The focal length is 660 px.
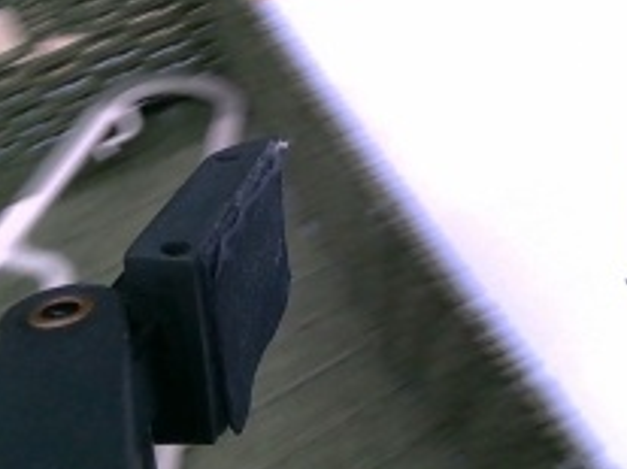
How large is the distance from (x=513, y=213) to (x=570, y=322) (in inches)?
2.62

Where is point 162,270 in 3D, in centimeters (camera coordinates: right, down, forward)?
(-1.6, 0.4, 7.7)

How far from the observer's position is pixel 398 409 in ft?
0.958

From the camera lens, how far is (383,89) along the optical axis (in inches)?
15.48

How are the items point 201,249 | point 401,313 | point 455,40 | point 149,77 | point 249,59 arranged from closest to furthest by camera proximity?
1. point 201,249
2. point 401,313
3. point 249,59
4. point 149,77
5. point 455,40

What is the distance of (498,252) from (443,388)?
10.4cm

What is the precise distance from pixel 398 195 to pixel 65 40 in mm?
208

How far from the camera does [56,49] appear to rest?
338 mm

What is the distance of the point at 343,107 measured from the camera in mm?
389

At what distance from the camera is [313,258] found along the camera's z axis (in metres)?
0.333

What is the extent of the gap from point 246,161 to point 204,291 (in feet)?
0.091

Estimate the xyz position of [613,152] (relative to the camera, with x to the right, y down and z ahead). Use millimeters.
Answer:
(173, -47, 356)

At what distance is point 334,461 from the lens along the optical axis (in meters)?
0.285

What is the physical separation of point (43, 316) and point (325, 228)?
0.786 feet

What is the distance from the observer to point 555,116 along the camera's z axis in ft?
1.223

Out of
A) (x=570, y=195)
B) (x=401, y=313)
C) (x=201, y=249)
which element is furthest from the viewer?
(x=570, y=195)

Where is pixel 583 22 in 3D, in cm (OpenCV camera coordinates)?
(18.0, -14.2, 41.0)

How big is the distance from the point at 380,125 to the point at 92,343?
32.3 centimetres

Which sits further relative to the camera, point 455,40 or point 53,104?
point 455,40

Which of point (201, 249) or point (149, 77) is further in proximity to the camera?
point (149, 77)

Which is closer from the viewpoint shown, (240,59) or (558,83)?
(240,59)

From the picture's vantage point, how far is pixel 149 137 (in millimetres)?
383

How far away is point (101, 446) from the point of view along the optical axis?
60 millimetres
